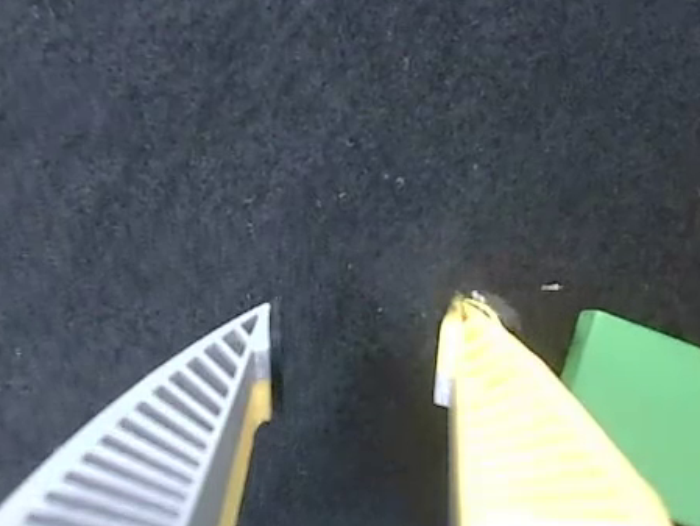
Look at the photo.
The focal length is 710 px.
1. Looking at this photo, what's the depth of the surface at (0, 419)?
5.8 inches
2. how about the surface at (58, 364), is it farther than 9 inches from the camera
No
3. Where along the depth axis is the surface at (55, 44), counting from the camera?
6.1 inches
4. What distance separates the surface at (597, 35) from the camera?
6.6 inches
